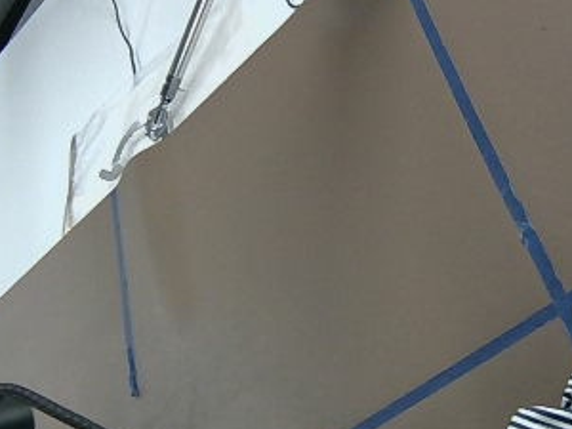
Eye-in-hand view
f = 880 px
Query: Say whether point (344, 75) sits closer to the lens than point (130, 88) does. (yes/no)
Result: Yes.
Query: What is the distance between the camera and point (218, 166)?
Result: 83.4 centimeters.
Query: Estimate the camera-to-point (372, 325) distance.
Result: 62.8 centimeters.
